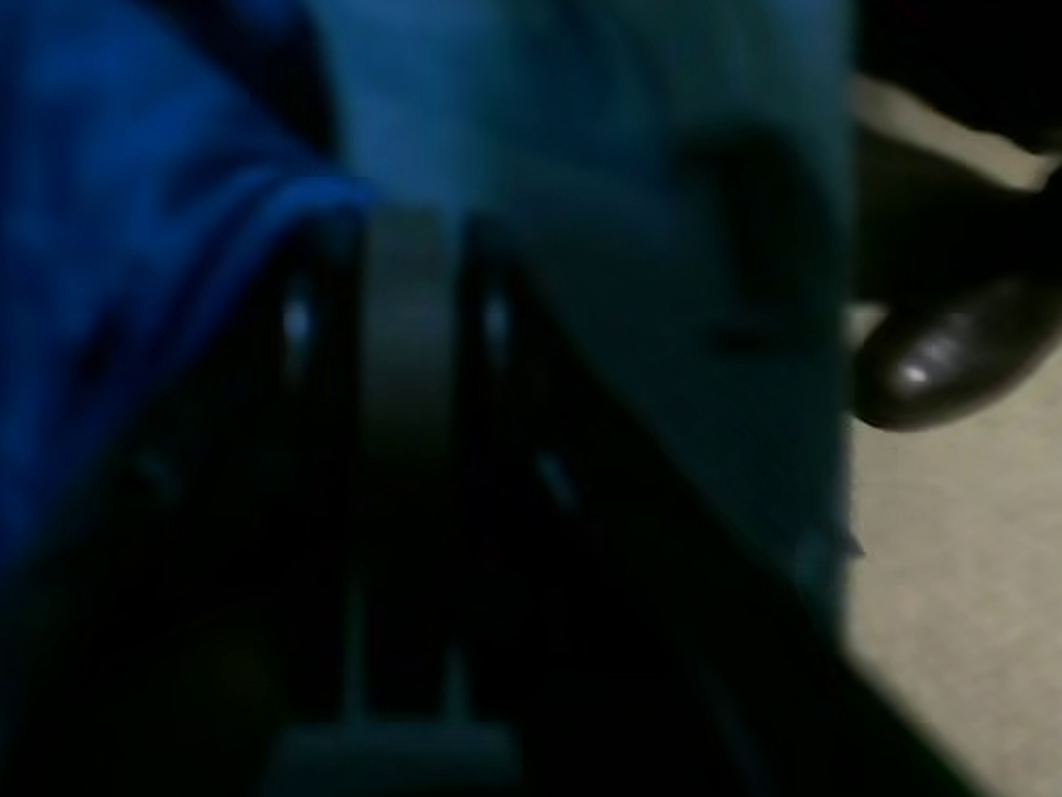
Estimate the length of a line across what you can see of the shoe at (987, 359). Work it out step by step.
Real span ≈ 8.9 cm
Opposite edges: (971, 289), (997, 401)
Apparent span = sqrt((997 - 971)^2 + (401 - 289)^2) = 115 px
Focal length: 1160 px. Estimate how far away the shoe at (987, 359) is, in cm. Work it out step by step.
Distance = focal length * real span / apparent span = 1160 * 8.9 / 115 = 89.8 cm
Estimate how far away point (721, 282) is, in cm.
19.3
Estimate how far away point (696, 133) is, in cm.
19.8
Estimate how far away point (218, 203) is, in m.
0.18
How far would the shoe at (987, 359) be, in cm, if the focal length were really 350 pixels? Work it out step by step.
Distance = focal length * real span / apparent span = 350 * 8.9 / 115 = 27.1 cm
